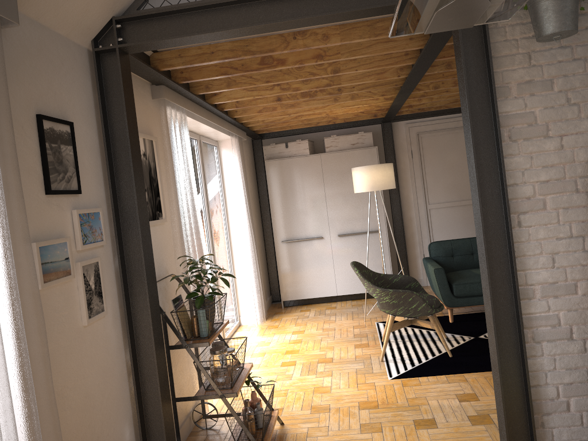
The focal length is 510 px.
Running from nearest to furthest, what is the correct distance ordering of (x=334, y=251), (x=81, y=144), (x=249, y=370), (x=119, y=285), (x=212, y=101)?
(x=81, y=144), (x=119, y=285), (x=249, y=370), (x=212, y=101), (x=334, y=251)

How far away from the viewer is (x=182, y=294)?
3.55 metres

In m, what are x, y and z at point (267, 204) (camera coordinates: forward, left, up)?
(7.26, 0.37, -0.08)

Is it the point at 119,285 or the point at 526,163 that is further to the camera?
the point at 119,285

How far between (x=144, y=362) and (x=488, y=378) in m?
2.48

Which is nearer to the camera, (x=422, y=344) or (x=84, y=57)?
(x=84, y=57)

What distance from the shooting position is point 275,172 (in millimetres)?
6803

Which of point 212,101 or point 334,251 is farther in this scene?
point 334,251

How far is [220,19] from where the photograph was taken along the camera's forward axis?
259 centimetres

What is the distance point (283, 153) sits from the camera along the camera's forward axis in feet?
22.5

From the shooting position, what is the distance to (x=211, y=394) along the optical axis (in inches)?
114

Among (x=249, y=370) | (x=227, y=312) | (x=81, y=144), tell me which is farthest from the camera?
(x=227, y=312)

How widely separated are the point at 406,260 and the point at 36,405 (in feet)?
19.4

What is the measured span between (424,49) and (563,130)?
3.91ft

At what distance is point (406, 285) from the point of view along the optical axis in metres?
4.82

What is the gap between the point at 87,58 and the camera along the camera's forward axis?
261 centimetres

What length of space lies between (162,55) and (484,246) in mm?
2201

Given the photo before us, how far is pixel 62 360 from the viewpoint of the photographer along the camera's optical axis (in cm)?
208

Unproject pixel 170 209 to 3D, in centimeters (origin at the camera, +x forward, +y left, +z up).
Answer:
(355, 86, -7)

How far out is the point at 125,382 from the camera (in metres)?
2.61

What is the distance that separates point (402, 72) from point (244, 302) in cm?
336

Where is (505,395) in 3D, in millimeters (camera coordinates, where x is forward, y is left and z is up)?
(2486, -1034, -960)

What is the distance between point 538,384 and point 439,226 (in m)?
4.76
